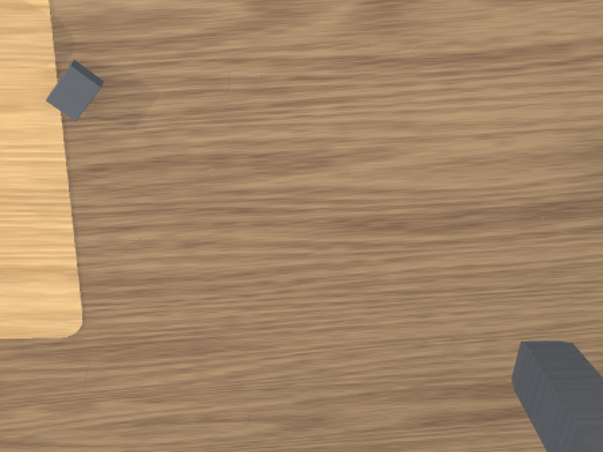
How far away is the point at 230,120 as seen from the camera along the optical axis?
14.76 inches

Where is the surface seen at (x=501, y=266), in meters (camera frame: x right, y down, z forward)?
(0.129, 0.027, 0.451)

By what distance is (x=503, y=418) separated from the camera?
52.2cm

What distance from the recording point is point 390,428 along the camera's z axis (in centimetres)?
51.2

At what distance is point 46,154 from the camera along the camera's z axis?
36.7 cm

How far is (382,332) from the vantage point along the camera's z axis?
465 mm

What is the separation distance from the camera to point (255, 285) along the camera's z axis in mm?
432

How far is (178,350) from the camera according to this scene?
1.476 ft

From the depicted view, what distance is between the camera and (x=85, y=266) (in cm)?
40.8

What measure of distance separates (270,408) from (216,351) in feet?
0.221

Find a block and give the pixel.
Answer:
[74, 91]

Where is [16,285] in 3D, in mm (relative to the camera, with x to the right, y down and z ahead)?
(-182, 38, 406)
